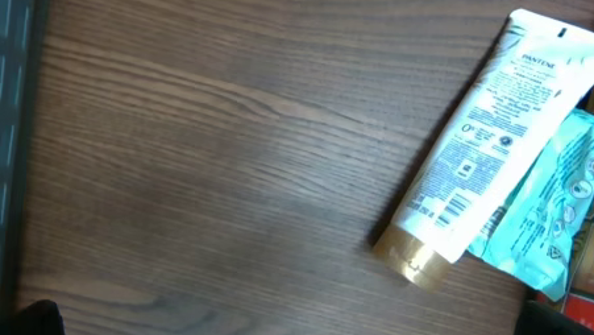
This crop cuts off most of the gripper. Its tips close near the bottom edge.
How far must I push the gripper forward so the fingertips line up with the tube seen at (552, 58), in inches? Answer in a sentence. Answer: The tube seen at (552, 58) lies ahead of the gripper tips, along the gripper axis, by 8.8 in.
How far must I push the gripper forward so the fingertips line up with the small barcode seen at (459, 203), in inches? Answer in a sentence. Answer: The small barcode seen at (459, 203) lies ahead of the gripper tips, along the gripper axis, by 6.5 in.
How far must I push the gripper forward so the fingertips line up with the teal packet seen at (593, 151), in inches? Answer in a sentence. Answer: The teal packet seen at (593, 151) lies ahead of the gripper tips, along the gripper axis, by 7.3 in.
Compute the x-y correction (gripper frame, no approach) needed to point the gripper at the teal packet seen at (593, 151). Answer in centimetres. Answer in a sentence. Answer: To center the teal packet seen at (593, 151) on the tool axis, the gripper moves 20.5 cm to the right and 3.7 cm down.
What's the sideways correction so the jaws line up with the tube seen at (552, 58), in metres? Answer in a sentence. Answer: The left/right displacement of the tube seen at (552, 58) relative to the tool tip is 0.184 m to the right.
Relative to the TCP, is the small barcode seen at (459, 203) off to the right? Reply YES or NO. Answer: YES
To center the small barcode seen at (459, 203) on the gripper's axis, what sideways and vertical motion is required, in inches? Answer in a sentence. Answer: Aligning the claw with the small barcode seen at (459, 203) in gripper coordinates takes 4.5 in to the right and 2.5 in down.
